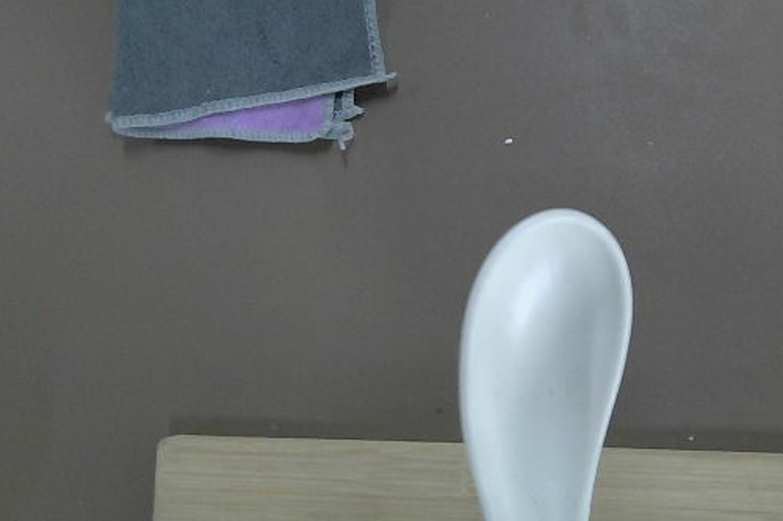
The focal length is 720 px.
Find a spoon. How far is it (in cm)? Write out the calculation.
Pixel: (545, 340)
Opposite edges: (461, 408), (605, 431)
Span in the image = sqrt((605 - 461)^2 + (431 - 408)^2) = 146 px
Actual span: about 3.0 cm
Depth = focal length * actual span / span in the image = 720 * 3.0 / 146 = 14.8 cm
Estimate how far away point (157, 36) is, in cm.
34.2
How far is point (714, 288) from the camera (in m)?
0.30
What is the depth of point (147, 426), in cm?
33.2
